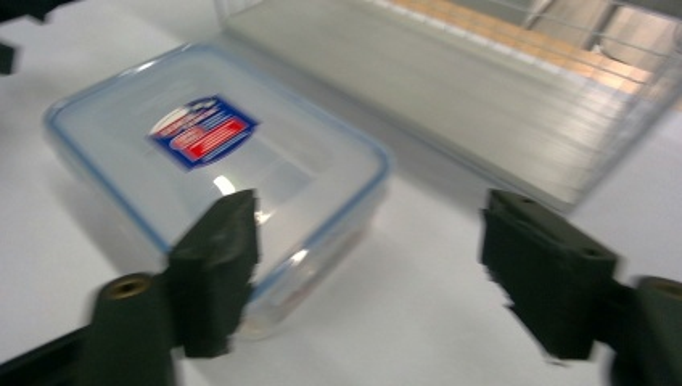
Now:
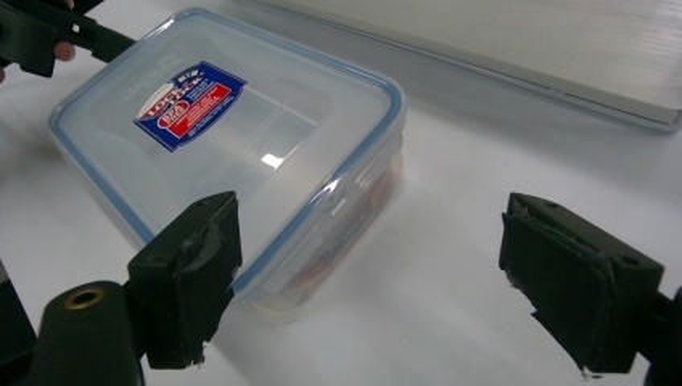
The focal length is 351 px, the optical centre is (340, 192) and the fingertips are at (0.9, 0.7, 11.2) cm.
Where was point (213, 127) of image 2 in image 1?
[226, 158]
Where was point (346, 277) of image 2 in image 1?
[317, 303]
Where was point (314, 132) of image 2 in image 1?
[312, 183]
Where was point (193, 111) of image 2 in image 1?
[208, 139]
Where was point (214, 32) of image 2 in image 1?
[226, 72]
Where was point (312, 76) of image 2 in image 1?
[315, 132]
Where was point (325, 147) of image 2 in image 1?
[321, 197]
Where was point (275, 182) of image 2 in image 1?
[273, 224]
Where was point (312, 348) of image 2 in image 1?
[285, 363]
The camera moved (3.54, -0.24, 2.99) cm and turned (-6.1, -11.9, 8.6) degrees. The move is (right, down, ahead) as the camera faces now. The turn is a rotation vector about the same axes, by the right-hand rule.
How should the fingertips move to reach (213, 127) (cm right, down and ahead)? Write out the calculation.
In image 1: (226, 158)
Lens distortion: small
Without the rotation = (226, 158) rotated by (6.1, 11.9, -8.6) degrees = (295, 134)
Parallax in x = 295 - 213 = 82 px
Pixels from centre = 295 - 340 = -45 px
Depth = (focal length * move right - pixels from centre * move ahead) / parallax = (351 * 3.54 - (-45) * 2.99) / 82 = (1242.54 - (-134.55)) / 82 = 1377.09 / 82 = 16.8 cm
Right of the camera = (x - centre x) * depth / focal length = (213 - 340) * 16.8 / 351 = -6.1 cm
Down from the camera = (y - centre y) * depth / focal length = (127 - 192) * 16.8 / 351 = -3.1 cm
From the fingertips = (right, down, depth) - fingertips = (-6.1, -3.1, 16.8) - (0.9, 0.7, 11.2) = (-7.0, -3.8, 5.6) cm
Is that point where the fingertips would close? no
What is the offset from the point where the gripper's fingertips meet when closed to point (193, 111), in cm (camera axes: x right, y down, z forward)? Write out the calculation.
In image 1: (208, 139)
Lens distortion: small
Without the rotation = (208, 139) rotated by (6.1, 11.9, -8.6) degrees = (276, 119)
Parallax in x = 276 - 193 = 83 px
Pixels from centre = 276 - 340 = -64 px
Depth = (focal length * move right - pixels from centre * move ahead) / parallax = (351 * 3.54 - (-64) * 2.99) / 83 = (1242.54 - (-191.36)) / 83 = 1433.9 / 83 = 17.3 cm
Right of the camera = (x - centre x) * depth / focal length = (193 - 340) * 17.3 / 351 = -7.2 cm
Down from the camera = (y - centre y) * depth / focal length = (111 - 192) * 17.3 / 351 = -4.0 cm
From the fingertips = (right, down, depth) - fingertips = (-7.2, -4.0, 17.3) - (0.9, 0.7, 11.2) = (-8.1, -4.7, 6.1) cm
Is that point where the fingertips would close? no
